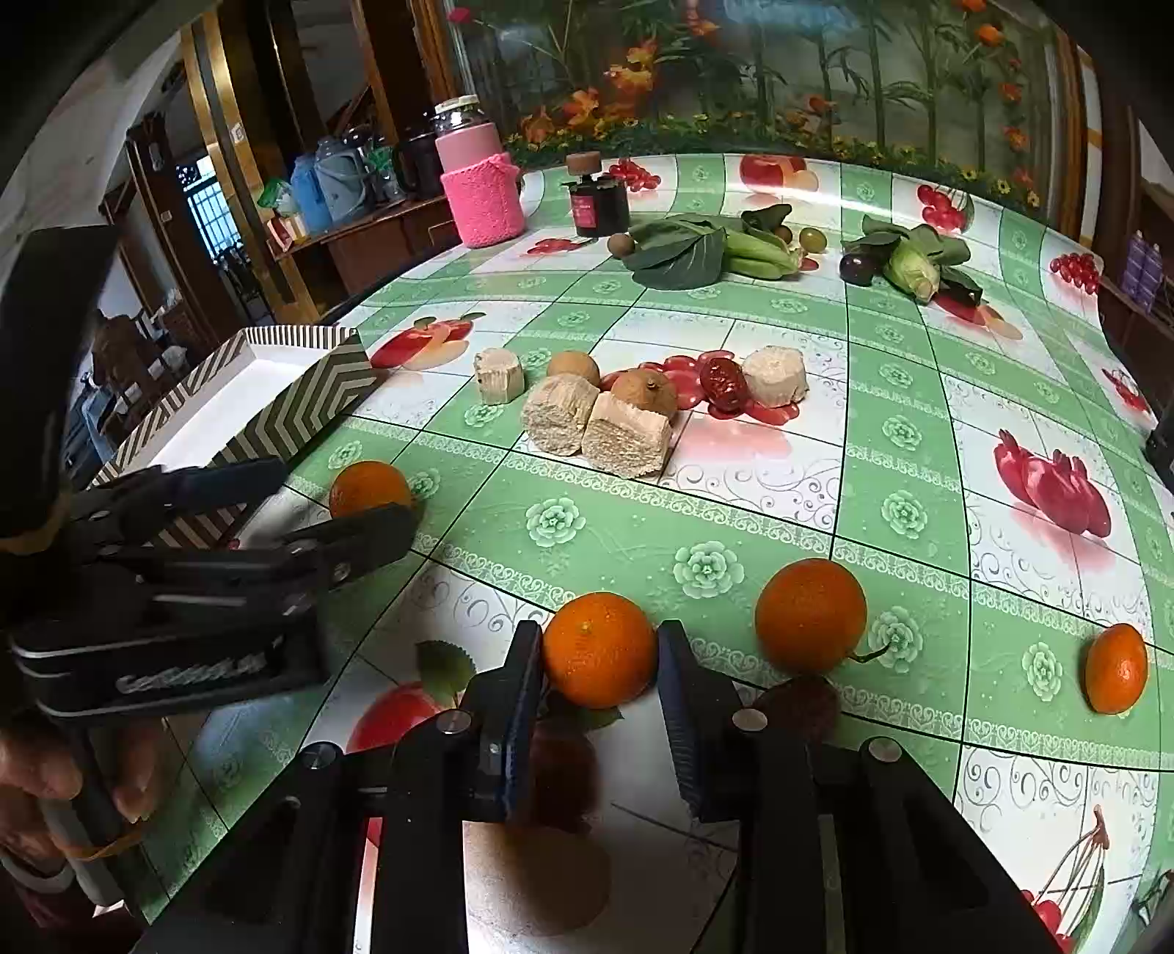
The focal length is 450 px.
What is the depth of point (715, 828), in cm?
9.2
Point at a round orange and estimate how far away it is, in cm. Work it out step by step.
Pixel: (601, 641)
Endpoints: (587, 593), (612, 706)
Apparent size = √((612 − 587)² + (706 − 593)²) = 116 px
Actual size ≈ 3.0 cm
Distance from the camera = focal length × actual size ÷ apparent size = 450 × 3.0 ÷ 116 = 11.6 cm
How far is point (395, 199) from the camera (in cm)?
118.2
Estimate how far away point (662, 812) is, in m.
0.10
